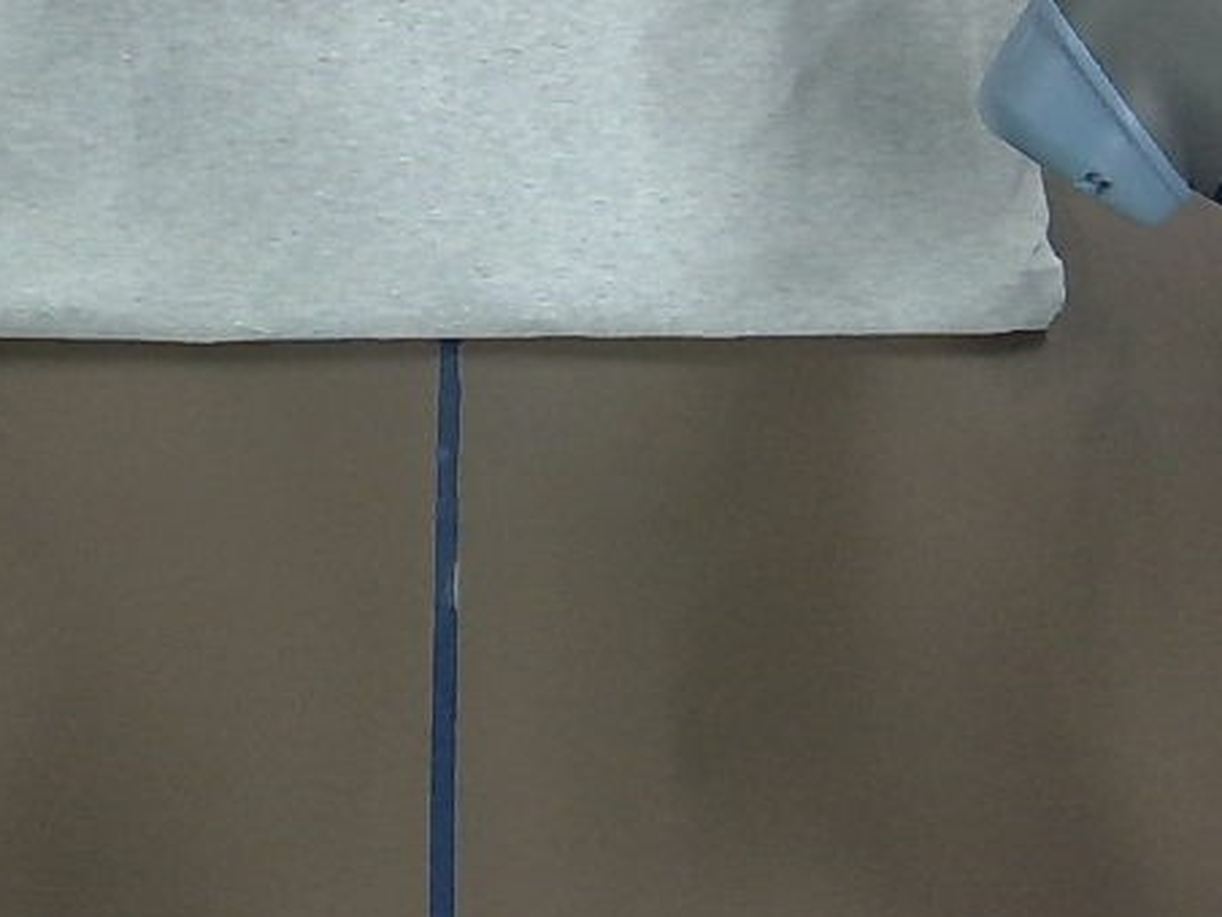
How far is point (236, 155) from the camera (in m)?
0.87
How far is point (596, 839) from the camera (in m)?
0.78
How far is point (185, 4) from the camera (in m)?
0.90
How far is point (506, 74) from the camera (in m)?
0.89
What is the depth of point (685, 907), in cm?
76.6
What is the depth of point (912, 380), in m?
0.85
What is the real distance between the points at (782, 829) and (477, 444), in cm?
20.6
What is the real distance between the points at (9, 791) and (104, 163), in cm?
28.3
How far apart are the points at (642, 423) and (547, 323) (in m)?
0.06
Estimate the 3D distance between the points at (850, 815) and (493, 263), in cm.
28.2
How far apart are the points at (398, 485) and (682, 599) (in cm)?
13.2
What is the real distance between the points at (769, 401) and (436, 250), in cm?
16.4
